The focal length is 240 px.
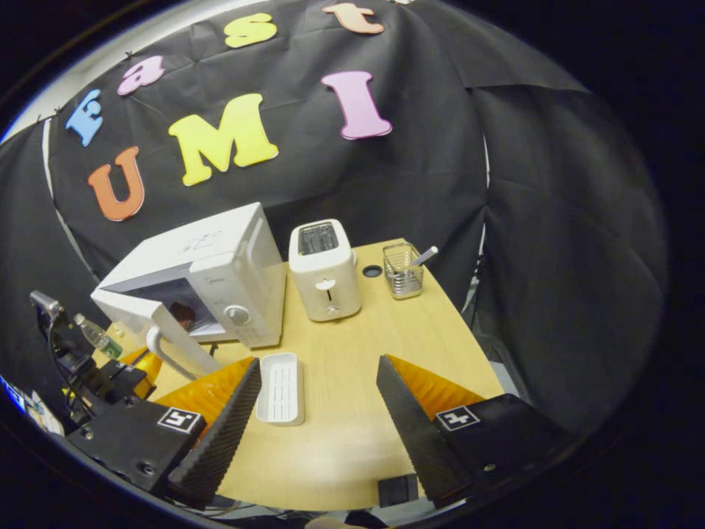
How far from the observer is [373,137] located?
2.122 feet

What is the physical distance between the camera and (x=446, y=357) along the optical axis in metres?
0.371

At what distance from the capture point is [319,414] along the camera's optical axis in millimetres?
313

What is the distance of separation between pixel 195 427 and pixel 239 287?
0.319 m

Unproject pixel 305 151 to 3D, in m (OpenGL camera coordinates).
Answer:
(-0.130, 0.403, -0.654)

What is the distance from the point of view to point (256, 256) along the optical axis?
16.71 inches

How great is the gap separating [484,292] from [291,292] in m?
0.828

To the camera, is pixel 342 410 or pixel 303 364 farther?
pixel 303 364

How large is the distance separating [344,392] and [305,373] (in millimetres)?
87

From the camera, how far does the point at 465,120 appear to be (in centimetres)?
60.6

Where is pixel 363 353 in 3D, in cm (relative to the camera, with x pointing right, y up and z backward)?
(2.7, -18.8, -41.5)

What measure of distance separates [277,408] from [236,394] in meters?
0.310

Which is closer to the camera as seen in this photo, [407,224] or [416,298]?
[416,298]

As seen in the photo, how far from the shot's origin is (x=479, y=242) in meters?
0.873

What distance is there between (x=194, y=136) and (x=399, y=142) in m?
0.686

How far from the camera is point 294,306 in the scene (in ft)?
1.836

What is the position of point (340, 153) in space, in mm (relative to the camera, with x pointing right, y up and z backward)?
(-24, 396, -667)

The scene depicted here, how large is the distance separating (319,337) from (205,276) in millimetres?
267

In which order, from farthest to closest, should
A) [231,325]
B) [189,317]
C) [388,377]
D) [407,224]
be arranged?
[407,224], [189,317], [231,325], [388,377]

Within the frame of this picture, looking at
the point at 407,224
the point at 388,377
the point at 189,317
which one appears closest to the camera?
the point at 388,377

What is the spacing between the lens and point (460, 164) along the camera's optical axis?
704 mm

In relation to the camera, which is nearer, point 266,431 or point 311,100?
point 266,431

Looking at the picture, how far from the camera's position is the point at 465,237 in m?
0.858
